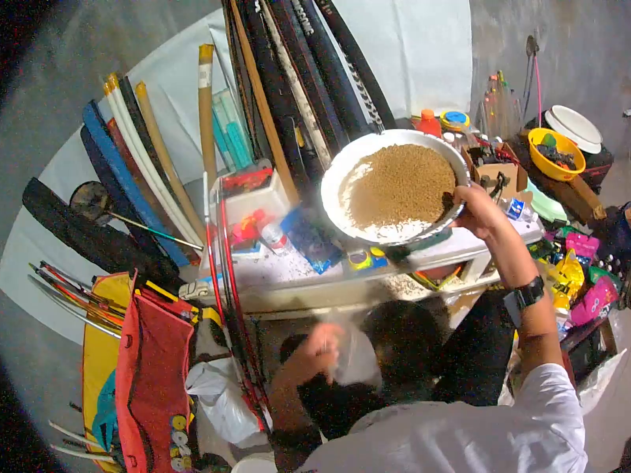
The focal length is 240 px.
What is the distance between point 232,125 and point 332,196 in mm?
779

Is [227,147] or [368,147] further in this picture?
[227,147]

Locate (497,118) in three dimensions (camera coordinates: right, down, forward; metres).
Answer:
(0.862, -0.583, 0.816)

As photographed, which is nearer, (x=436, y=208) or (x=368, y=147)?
(x=436, y=208)

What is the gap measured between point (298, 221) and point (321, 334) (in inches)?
18.38

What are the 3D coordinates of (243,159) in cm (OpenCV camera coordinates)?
(-33.5, -34.7, 103.1)

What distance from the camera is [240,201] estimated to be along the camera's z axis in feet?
2.732

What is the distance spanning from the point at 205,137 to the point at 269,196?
516 mm

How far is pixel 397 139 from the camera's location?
0.469 meters

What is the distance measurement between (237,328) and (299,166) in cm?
61.8

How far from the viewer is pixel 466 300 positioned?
2.944 feet

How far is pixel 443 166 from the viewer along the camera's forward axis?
38.4 cm

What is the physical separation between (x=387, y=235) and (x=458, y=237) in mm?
402

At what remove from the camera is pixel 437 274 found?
2.690 ft

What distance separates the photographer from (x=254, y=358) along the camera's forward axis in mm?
783

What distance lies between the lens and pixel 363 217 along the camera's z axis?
420 millimetres

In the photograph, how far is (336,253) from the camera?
29.21 inches

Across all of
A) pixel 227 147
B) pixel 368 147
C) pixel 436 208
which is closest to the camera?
pixel 436 208

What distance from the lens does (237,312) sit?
2.589 feet

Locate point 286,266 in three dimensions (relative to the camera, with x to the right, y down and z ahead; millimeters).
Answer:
(-96, 98, 780)

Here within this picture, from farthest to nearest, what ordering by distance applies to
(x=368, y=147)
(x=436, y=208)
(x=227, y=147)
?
(x=227, y=147), (x=368, y=147), (x=436, y=208)

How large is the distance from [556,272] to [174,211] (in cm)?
190.9
